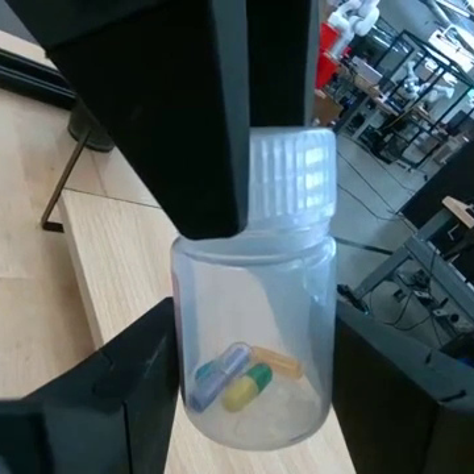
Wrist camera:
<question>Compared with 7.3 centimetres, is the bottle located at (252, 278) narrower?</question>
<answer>yes</answer>
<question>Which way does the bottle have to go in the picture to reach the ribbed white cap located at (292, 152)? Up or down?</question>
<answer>up</answer>
